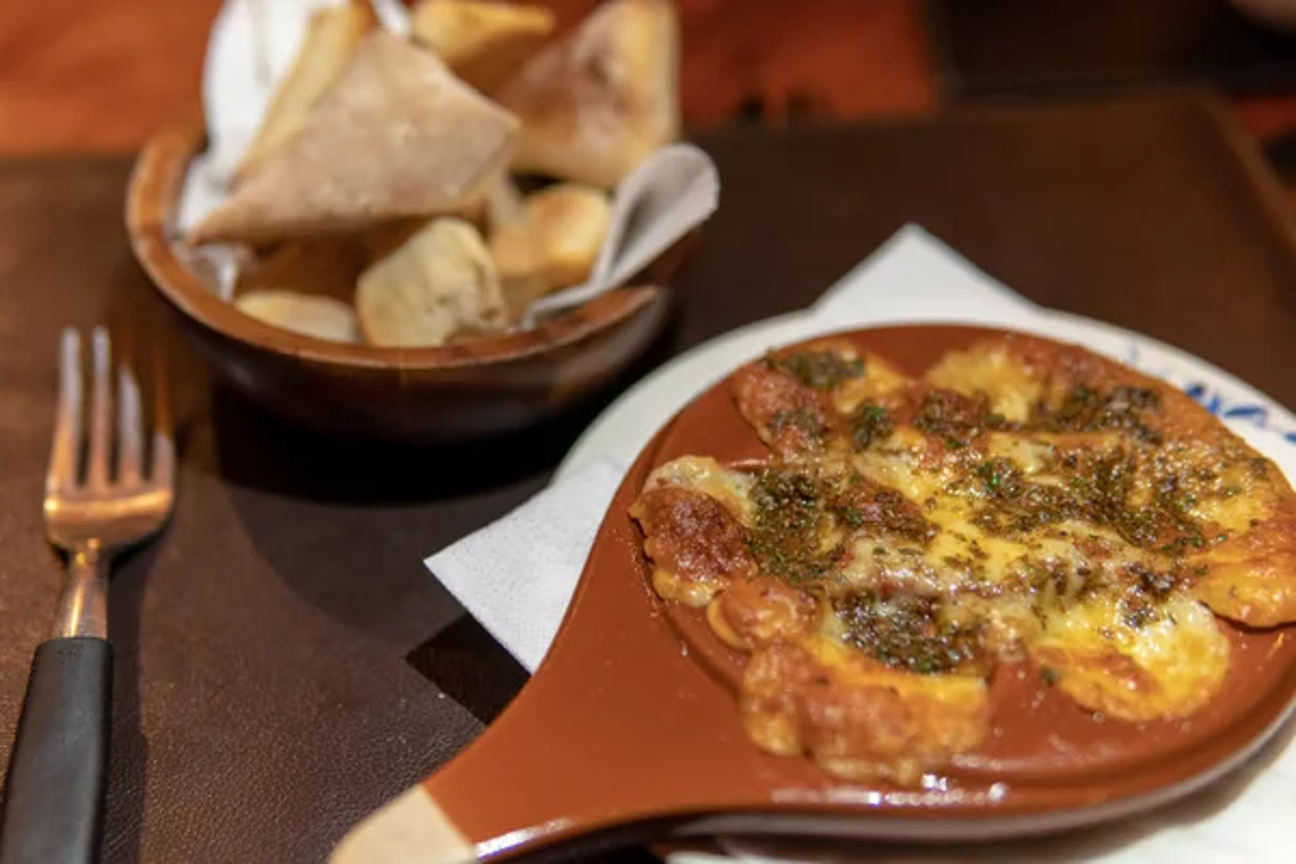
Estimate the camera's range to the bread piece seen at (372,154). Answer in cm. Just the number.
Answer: 39.5
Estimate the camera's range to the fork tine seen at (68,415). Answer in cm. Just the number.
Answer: 40.9
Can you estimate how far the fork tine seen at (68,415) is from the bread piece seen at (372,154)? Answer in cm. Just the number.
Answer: 9.5
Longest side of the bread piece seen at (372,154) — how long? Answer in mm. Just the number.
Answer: 74
